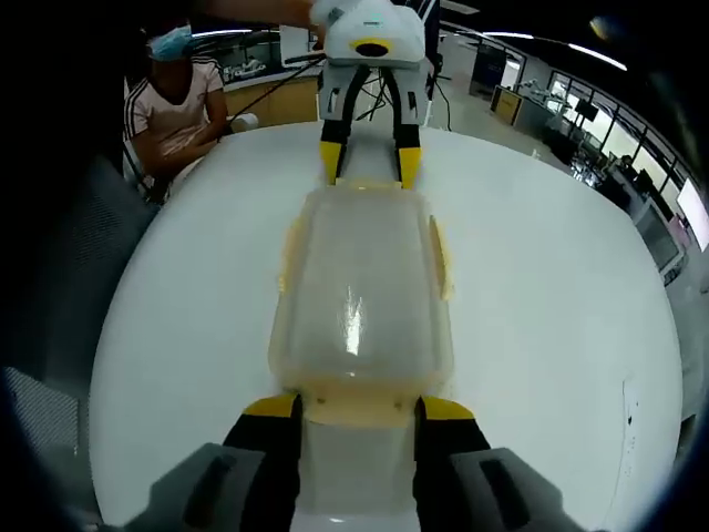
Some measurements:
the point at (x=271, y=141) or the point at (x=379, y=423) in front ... the point at (x=379, y=423)
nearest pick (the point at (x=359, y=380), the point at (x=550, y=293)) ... the point at (x=359, y=380)
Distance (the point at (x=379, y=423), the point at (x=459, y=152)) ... 14.3 inches
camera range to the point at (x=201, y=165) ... 10.8 inches
